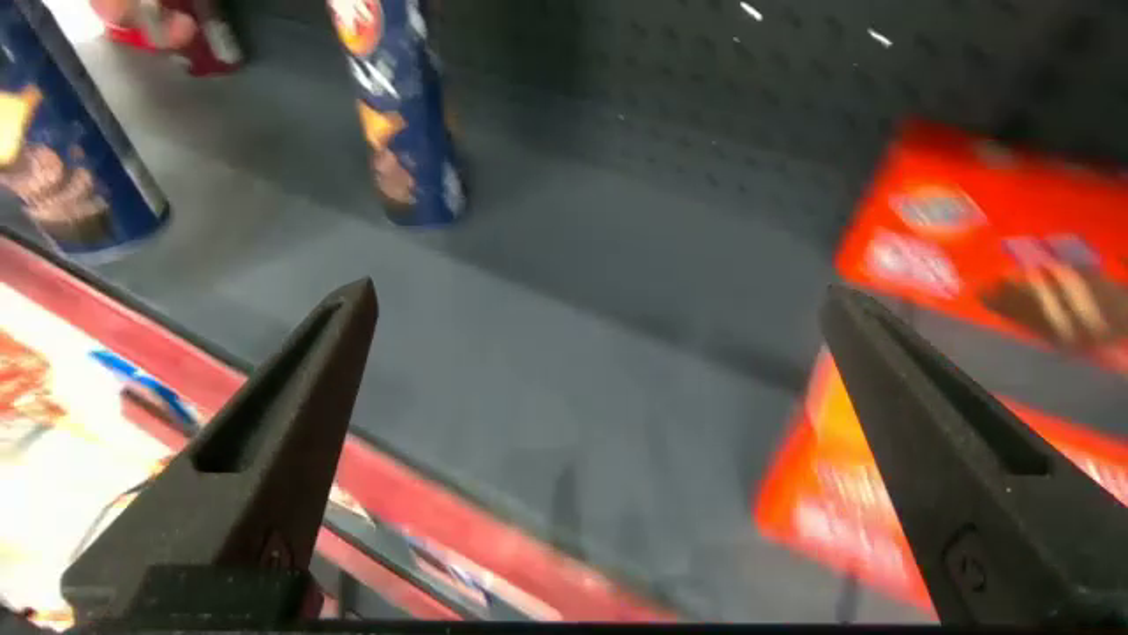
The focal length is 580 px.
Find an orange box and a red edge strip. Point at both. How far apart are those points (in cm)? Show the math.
Orange box: pixel (989, 231), depth ≈ 33.0 cm
Red edge strip: pixel (397, 494), depth ≈ 32.8 cm
Gap in the image plane ≈ 37.3 cm
Depth gap = 33.0 − 32.8 = 0.2 cm
Straight-line distance = √(gap in the image plane² + depth gap²) = √(37.3² + 0.2²) = 37.3 cm
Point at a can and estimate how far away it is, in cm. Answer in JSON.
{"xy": [76, 177], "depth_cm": 32.3}
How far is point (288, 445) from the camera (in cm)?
8.1
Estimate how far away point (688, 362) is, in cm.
36.3
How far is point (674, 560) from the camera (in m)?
0.289
